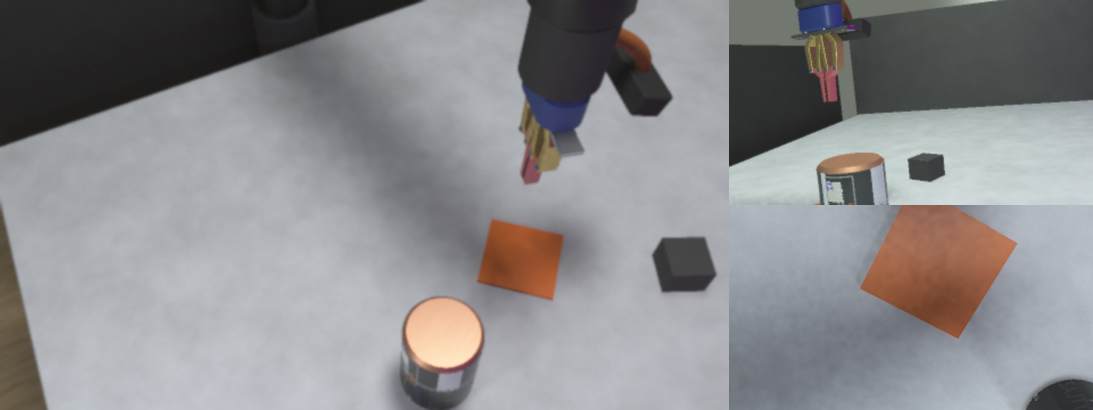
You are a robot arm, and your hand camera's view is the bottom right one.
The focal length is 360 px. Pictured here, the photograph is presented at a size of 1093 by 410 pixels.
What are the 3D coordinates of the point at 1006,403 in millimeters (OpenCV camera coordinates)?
(79, 79, 290)

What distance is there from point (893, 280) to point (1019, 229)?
0.315ft

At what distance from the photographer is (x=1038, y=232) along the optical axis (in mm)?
246

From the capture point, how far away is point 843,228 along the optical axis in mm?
251

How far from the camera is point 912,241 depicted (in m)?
0.25

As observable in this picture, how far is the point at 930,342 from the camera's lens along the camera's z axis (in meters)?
0.28

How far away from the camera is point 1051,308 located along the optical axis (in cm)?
26.3

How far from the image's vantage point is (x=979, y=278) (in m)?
0.25

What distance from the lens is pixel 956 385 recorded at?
287 millimetres

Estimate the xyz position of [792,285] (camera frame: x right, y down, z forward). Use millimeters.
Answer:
(-86, -16, 266)

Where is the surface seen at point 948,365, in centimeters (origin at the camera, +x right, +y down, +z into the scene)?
(3.0, 4.6, 28.2)

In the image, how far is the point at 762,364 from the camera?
11.33 inches

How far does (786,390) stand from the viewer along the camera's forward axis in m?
0.29

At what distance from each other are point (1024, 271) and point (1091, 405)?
10.5 cm
